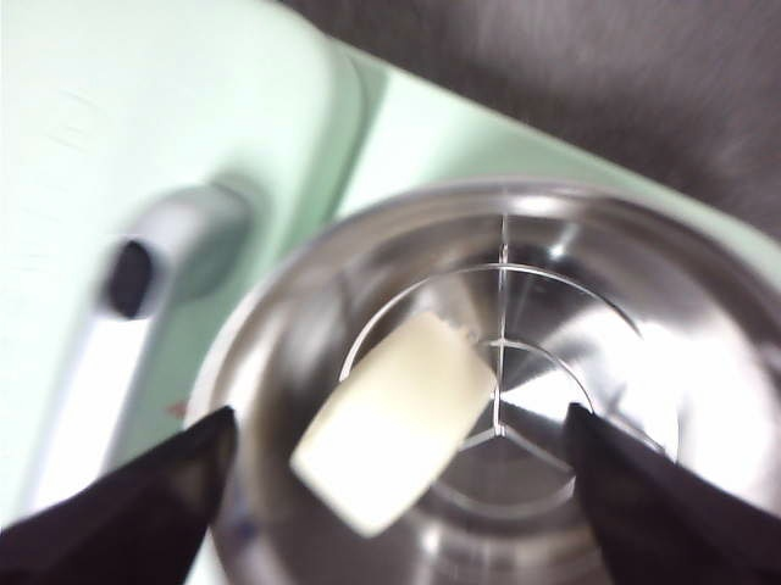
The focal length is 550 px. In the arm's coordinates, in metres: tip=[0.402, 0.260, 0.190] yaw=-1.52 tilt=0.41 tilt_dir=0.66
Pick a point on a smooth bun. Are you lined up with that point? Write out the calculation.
Smooth bun: pixel (378, 445)
Going straight down, the gripper lands at: (424, 399)
Gap right in the picture: about -0.012 m
Gap up in the picture: about -0.012 m
Picture right, in the arm's axes = (cos(yaw), sin(yaw)) = (cos(-1.52), sin(-1.52)) = (0.051, -0.999)
Picture up, in the arm's axes = (-sin(yaw), cos(yaw)) = (0.999, 0.051)
Move = gap right * picture right + gap up * picture up = -0.012 * (0.051, -0.999) + (-0.012) * (0.999, 0.051) = (-0.013, 0.011) m
Goal = tip + move = (0.402, 0.260) + (-0.013, 0.011) = (0.389, 0.271) m
Distance to move = sqrt((-0.013)^2 + 0.011^2) = 0.017 m
Lined up (within 0.02 m)? 0.017 < 0.02, so yes
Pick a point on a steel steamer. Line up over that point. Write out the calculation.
Steel steamer: pixel (574, 341)
Going straight down, the gripper lands at: (424, 399)
Gap right in the picture: about 0.039 m
Gap up in the picture: about 0.014 m
Picture right, in the arm's axes = (cos(yaw), sin(yaw)) = (cos(-1.52), sin(-1.52)) = (0.051, -0.999)
Picture up, in the arm's axes = (-sin(yaw), cos(yaw)) = (0.999, 0.051)
Move = gap right * picture right + gap up * picture up = 0.039 * (0.051, -0.999) + 0.014 * (0.999, 0.051) = (0.016, -0.038) m
Goal = tip + move = (0.402, 0.260) + (0.016, -0.038) = (0.418, 0.222) m
Distance to move = sqrt(0.016^2 + (-0.038)^2) = 0.041 m
Lined up before moving (within 0.02 m)? 0.041 >= 0.02, so no
